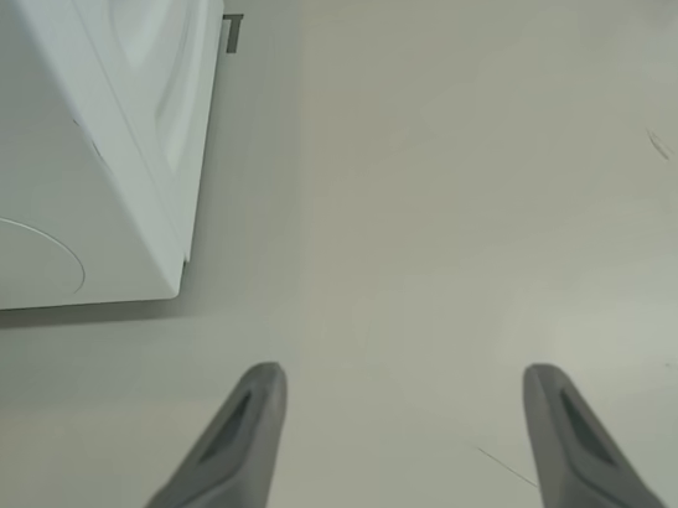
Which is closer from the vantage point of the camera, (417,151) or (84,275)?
(84,275)

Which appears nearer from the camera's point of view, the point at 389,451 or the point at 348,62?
the point at 389,451

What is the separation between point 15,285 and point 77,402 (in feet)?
0.33

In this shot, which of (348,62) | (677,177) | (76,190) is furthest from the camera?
(348,62)

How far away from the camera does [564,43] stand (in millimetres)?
778

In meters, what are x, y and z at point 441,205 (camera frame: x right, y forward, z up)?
(0.102, 0.612, 0.047)

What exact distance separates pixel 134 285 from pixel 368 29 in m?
0.48

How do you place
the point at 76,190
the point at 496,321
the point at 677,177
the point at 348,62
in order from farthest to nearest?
1. the point at 348,62
2. the point at 677,177
3. the point at 496,321
4. the point at 76,190

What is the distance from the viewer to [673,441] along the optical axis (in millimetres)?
434

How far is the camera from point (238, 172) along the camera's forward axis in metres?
0.66

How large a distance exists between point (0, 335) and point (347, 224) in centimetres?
32.3

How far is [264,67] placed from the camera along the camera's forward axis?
0.78 metres

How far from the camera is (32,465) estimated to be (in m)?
0.45

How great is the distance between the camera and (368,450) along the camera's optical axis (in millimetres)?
446

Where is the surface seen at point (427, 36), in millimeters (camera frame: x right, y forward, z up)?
(109, 798, 262)

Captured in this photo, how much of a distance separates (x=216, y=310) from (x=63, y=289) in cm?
12.1

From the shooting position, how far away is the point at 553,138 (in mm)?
668

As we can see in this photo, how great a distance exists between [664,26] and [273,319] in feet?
2.09

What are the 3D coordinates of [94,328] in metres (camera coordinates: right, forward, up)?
(-0.211, 0.532, -0.066)

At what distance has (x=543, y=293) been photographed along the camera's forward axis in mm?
534

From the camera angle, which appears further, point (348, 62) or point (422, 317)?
point (348, 62)

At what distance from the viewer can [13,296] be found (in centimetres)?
49.6

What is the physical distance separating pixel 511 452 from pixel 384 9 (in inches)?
24.24
